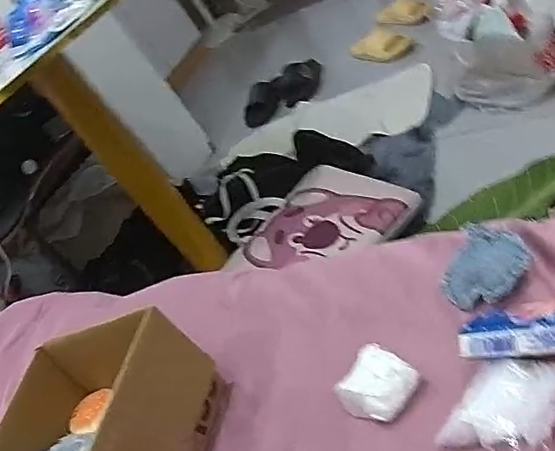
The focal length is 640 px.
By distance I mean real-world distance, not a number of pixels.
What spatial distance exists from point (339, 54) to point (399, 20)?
0.234 metres

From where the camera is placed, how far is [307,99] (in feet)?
6.368

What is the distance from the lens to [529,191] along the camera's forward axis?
1.122 metres

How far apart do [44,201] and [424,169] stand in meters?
0.930

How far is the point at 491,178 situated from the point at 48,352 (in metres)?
0.959

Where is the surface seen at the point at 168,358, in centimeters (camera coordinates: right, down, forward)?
(-7.8, 9.2, 44.2)

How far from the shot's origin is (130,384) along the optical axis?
405 mm

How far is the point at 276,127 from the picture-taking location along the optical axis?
183.0cm

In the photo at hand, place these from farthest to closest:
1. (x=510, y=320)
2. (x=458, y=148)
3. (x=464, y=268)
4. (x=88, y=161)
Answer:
(x=88, y=161) → (x=458, y=148) → (x=464, y=268) → (x=510, y=320)

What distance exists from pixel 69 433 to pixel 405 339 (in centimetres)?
30.3

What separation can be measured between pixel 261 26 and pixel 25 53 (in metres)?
2.076

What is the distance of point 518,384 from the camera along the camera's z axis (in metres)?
0.313

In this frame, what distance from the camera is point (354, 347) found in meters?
0.437

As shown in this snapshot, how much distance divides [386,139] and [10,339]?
3.346 ft

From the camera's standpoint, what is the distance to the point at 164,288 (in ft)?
2.095

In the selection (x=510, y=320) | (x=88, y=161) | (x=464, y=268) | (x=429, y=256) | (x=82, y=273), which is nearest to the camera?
(x=510, y=320)

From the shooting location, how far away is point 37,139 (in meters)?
1.513

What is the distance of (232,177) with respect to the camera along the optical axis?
1419 mm

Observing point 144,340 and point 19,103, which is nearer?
point 144,340

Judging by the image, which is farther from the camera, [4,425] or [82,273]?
[82,273]

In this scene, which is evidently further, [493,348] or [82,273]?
[82,273]

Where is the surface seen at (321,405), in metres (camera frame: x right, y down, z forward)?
(0.030, 0.120, 0.416)

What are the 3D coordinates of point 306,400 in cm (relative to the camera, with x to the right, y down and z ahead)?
(2.0, 12.0, 42.7)
